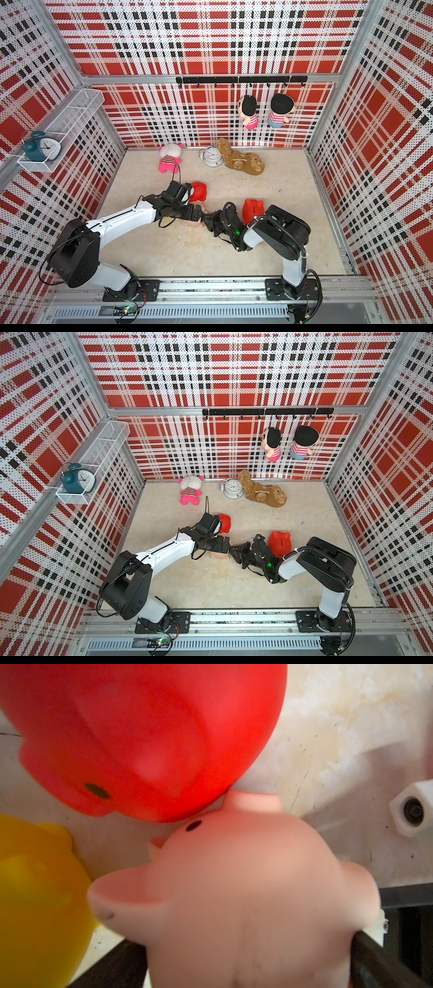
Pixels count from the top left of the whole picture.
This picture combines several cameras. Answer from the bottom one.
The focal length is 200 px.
Gripper-to-yellow piggy bank at (16, 895) alignment offset, please.
0.076 meters to the left and 0.040 meters up, then it's aligned.
